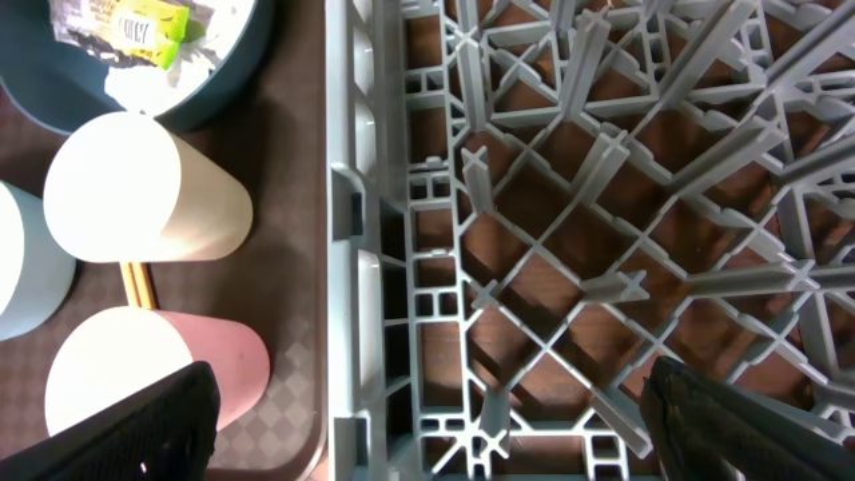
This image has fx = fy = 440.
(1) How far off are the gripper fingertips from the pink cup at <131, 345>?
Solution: About 16.2 centimetres.
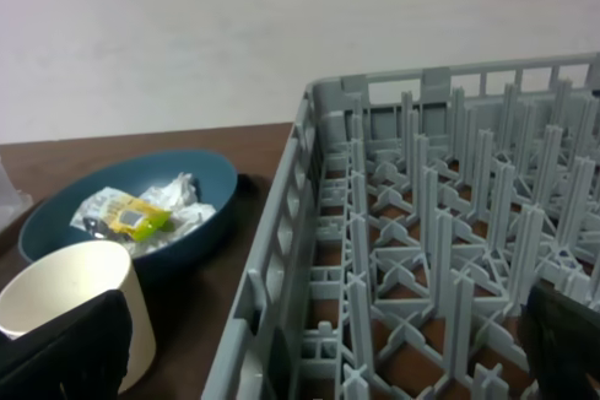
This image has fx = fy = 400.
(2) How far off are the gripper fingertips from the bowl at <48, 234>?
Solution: About 39.1 centimetres.
